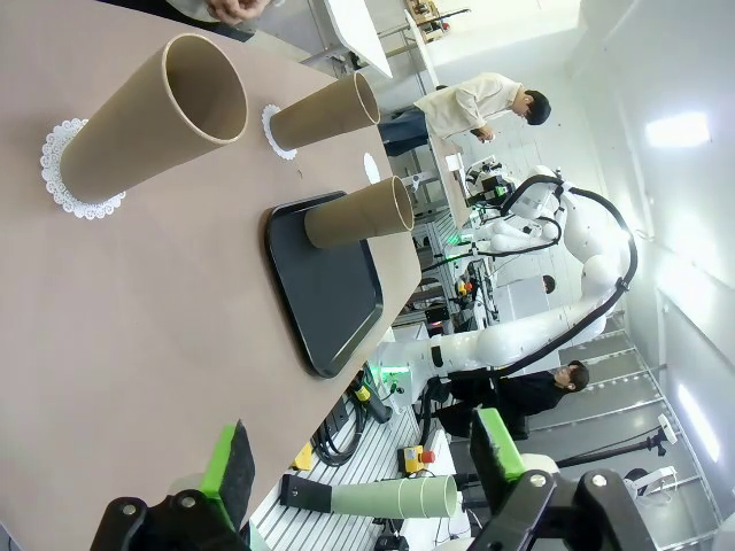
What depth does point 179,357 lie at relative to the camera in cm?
36.7

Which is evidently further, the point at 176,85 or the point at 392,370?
the point at 392,370

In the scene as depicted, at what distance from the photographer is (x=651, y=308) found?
360.2cm

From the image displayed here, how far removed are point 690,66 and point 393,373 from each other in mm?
3078

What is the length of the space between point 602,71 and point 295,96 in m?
4.100

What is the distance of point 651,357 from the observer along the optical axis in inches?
146.32

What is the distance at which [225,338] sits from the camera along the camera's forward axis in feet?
1.443

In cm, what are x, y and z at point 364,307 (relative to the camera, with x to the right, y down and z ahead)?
(1.0, 4.7, 86.4)

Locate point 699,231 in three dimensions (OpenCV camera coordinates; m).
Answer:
(2.740, -0.427, 2.546)

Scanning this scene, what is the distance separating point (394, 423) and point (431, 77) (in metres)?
3.578

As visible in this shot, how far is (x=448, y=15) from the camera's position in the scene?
11.640 ft

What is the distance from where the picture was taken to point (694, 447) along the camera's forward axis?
9.284 ft

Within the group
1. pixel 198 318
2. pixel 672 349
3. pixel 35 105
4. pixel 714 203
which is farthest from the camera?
pixel 672 349

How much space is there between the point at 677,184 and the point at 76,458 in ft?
12.879

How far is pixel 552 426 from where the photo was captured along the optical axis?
3431 mm

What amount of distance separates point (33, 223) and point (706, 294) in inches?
152.80

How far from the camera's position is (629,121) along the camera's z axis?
3.187 m

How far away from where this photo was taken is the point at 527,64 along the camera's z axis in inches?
151.70

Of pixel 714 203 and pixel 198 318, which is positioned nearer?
pixel 198 318

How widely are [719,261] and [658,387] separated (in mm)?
1692

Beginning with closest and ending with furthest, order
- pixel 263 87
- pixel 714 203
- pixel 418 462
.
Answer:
1. pixel 263 87
2. pixel 418 462
3. pixel 714 203

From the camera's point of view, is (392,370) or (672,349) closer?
(392,370)

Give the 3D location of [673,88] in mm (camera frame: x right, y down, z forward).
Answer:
(2465, -1535, 2345)
